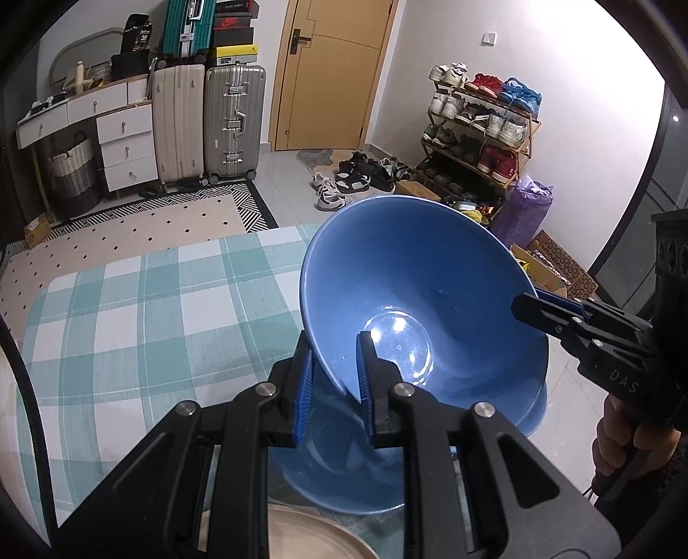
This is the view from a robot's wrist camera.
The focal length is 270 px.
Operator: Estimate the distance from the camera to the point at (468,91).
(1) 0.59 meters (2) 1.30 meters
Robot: (2) 1.30 meters
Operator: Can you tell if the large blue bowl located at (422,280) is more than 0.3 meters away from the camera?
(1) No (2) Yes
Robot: (1) No
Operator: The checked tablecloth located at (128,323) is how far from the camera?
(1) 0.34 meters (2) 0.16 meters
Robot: (1) 0.34 meters
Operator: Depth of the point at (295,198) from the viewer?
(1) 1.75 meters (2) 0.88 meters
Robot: (1) 1.75 meters
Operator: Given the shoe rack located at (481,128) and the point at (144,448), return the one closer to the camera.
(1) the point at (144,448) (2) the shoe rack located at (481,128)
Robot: (1) the point at (144,448)
